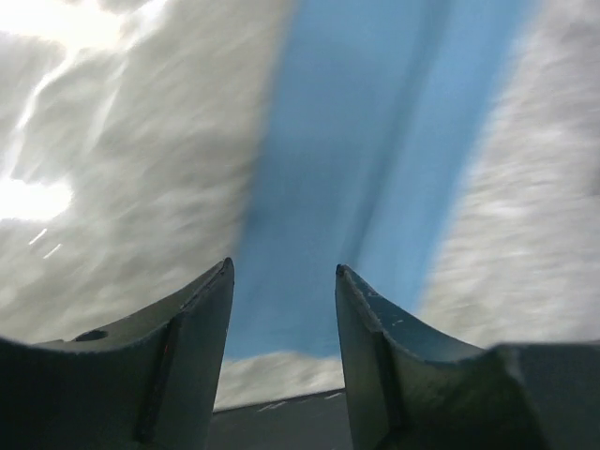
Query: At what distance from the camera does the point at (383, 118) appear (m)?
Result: 0.258 metres.
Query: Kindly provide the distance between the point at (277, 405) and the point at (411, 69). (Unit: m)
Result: Close to 0.277 metres.
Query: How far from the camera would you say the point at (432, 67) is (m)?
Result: Roughly 0.261 metres from the viewpoint.
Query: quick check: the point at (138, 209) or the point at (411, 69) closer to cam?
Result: The point at (138, 209), by the look of it.
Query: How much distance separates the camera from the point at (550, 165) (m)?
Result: 0.347 metres or so.
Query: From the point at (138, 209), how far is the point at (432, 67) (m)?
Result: Close to 0.221 metres.
